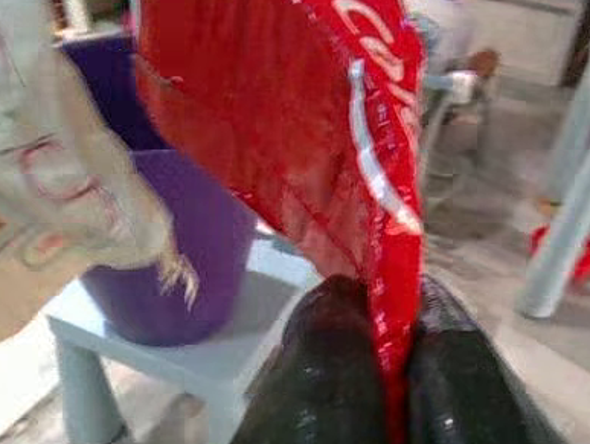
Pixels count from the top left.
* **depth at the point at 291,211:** 119 millimeters
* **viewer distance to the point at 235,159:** 135 millimeters
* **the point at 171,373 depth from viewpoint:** 738 millimeters
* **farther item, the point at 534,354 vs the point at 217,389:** the point at 534,354
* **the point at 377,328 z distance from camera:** 68 millimeters
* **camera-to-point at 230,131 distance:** 132 millimeters
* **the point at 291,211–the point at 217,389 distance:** 645 millimeters
